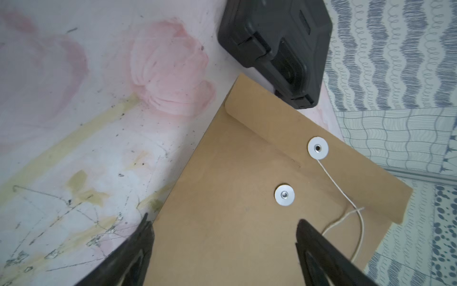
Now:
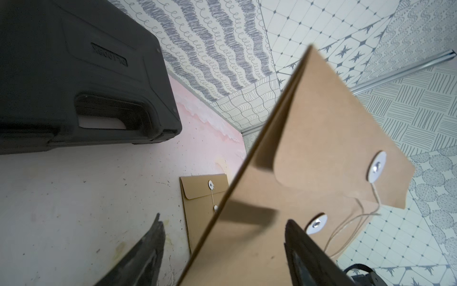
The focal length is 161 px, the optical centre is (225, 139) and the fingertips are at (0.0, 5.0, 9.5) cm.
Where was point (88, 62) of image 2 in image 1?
[294, 21]
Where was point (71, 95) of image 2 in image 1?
[280, 36]
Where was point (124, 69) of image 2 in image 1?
[306, 36]
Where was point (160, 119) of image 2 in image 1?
[309, 86]
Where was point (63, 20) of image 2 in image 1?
out of view
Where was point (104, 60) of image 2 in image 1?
[300, 23]
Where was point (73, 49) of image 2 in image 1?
[292, 10]
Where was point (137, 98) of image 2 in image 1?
[304, 60]
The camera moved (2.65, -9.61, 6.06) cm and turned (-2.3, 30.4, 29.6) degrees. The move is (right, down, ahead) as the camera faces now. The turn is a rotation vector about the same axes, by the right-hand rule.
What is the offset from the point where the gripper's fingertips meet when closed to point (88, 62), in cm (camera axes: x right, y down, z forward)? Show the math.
Same point in image 1: (294, 21)
Lens distortion: small, but non-square pixels can throw off triangulation
Estimated depth ~ 17.1 cm
Right of the camera ~ -14.6 cm
Down from the camera ~ -7.6 cm
From the fingertips = (right, down, depth) - fingertips = (-14.6, -7.6, 17.1) - (0.0, 5.0, 9.5) = (-14.6, -12.6, 7.6) cm
Would closing now pinch that exact spot? no
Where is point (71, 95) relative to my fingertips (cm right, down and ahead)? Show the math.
Same point in image 1: (280, 36)
Lens distortion: small, but non-square pixels can throw off triangulation
Estimated depth ~ 14.7 cm
Right of the camera ~ -14.2 cm
Down from the camera ~ -3.7 cm
From the fingertips = (right, down, depth) - fingertips = (-14.2, -3.7, 14.7) - (0.0, 5.0, 9.5) = (-14.2, -8.7, 5.2) cm
Would closing now pinch that exact spot? no
